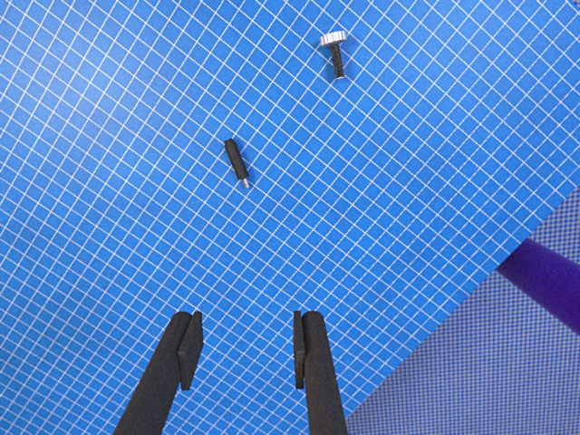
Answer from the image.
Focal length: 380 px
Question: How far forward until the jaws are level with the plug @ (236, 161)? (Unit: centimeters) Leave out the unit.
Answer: 26.6

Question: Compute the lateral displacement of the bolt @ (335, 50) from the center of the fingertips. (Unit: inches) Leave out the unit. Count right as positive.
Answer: 2.5

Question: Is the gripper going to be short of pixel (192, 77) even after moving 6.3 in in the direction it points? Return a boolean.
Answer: true

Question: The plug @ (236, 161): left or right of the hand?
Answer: left

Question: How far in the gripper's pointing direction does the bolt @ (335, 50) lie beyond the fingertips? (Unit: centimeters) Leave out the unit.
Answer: 26.0

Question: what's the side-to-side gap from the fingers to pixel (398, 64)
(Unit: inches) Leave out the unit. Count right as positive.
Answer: 4.9

